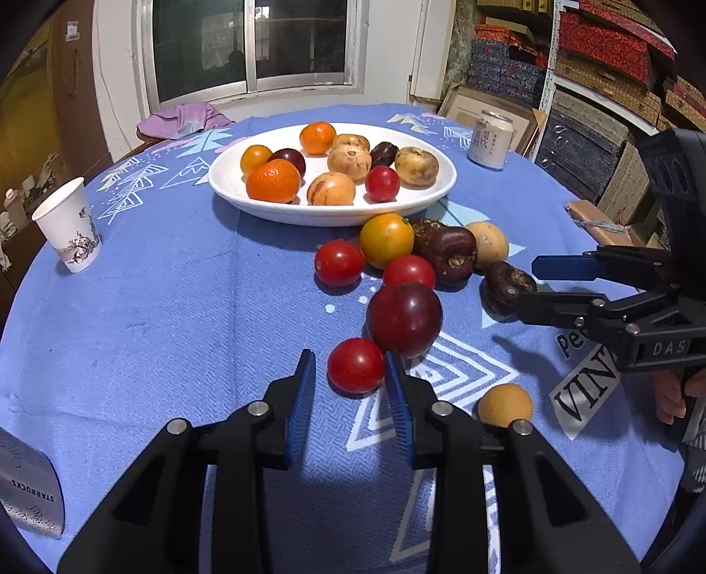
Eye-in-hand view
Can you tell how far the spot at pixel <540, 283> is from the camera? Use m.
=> 0.187 m.
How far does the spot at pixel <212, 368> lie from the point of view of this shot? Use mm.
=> 133 mm.
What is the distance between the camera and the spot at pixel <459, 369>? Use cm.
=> 14.1 cm.
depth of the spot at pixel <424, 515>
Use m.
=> 0.087 m.
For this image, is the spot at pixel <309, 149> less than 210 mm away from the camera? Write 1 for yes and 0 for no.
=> 0
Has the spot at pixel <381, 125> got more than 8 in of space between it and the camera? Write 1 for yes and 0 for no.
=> 1
